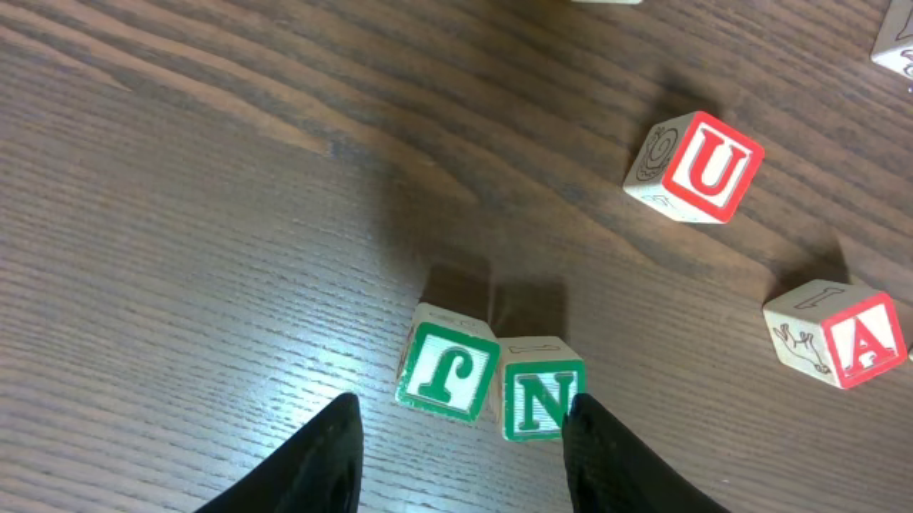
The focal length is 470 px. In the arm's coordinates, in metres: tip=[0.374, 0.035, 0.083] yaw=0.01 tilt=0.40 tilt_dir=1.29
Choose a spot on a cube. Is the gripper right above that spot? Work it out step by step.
Cube: pixel (448, 361)
Going straight down, the gripper lands at: (433, 344)
Error right in the picture ≈ 0.005 m
Error up in the picture ≈ -0.006 m
Picture right, in the arm's axes = (cos(yaw), sin(yaw)) = (cos(0.01), sin(0.01)) = (1.000, 0.010)
Picture up, in the arm's axes = (-sin(yaw), cos(yaw)) = (-0.010, 1.000)
Move = error right · picture right + error up · picture up = 0.005 · (1.000, 0.010) + (-0.006) · (-0.010, 1.000) = (0.005, -0.006) m
Goal = tip + move = (0.374, 0.035) + (0.005, -0.006) = (0.379, 0.029) m
Length of the move = √(0.005² + (-0.006)²) = 0.008 m
Lined up (within 0.02 m)? 0.008 < 0.02, so yes
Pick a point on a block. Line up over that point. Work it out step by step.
Block: pixel (699, 161)
Going straight down, the gripper lands at: (433, 344)
Error right in the picture ≈ 0.092 m
Error up in the picture ≈ 0.063 m
Picture right, in the arm's axes = (cos(yaw), sin(yaw)) = (cos(0.01), sin(0.01)) = (1.000, 0.010)
Picture up, in the arm's axes = (-sin(yaw), cos(yaw)) = (-0.010, 1.000)
Move = error right · picture right + error up · picture up = 0.092 · (1.000, 0.010) + 0.063 · (-0.010, 1.000) = (0.091, 0.064) m
Goal = tip + move = (0.374, 0.035) + (0.091, 0.064) = (0.465, 0.099) m
Length of the move = √(0.091² + 0.064²) = 0.111 m
Lined up before moving (within 0.02 m)? 0.111 ≥ 0.02, so no
